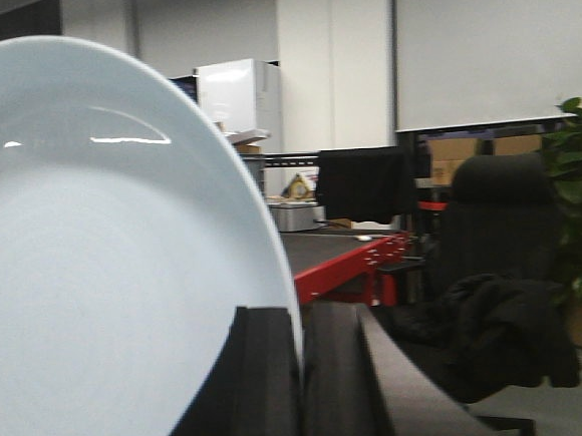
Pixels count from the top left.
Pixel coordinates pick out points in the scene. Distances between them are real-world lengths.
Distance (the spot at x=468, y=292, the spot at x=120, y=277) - 169 cm
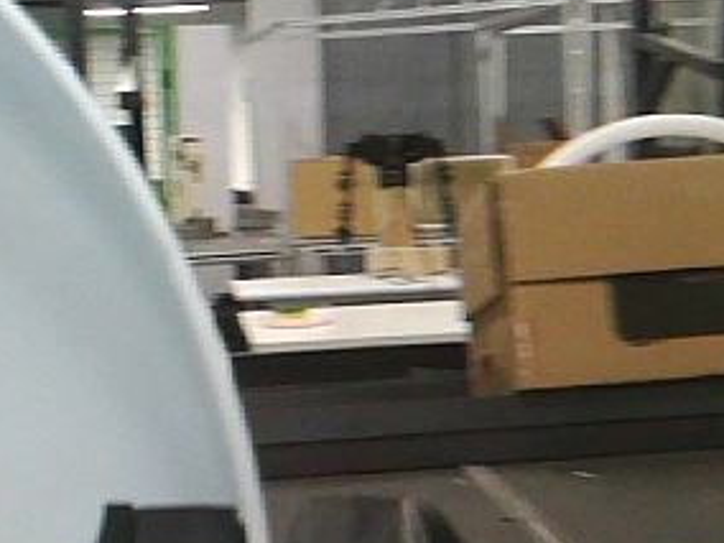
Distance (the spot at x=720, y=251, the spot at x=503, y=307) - 24 cm
